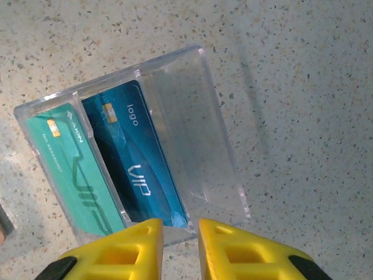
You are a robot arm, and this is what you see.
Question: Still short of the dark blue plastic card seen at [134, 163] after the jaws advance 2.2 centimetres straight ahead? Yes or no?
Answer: Yes

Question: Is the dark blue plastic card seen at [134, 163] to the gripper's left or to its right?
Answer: left

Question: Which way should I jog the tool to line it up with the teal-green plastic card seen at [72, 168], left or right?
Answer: left

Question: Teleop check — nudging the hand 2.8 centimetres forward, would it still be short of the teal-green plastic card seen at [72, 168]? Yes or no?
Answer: Yes

